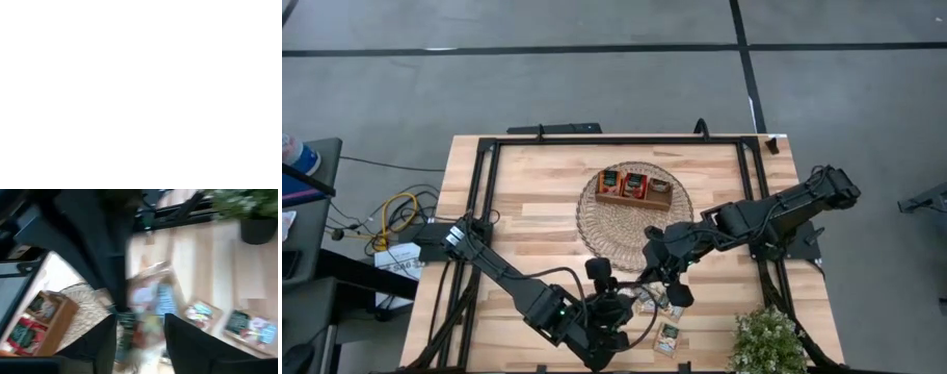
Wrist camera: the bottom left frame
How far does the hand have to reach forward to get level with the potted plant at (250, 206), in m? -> Still 0.208 meters.
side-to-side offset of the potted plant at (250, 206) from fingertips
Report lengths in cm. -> Best guess: 18.2 centimeters right.
